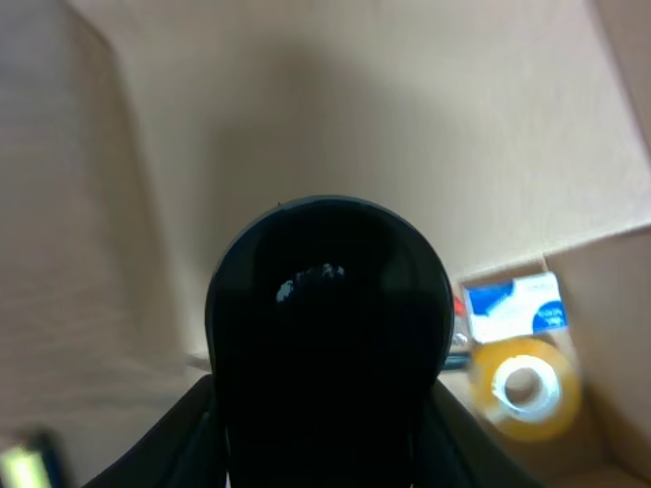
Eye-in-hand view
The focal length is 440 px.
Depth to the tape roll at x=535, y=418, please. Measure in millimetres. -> I'd estimate 247 millimetres.
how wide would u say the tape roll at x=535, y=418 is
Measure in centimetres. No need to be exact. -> 6 centimetres or so.
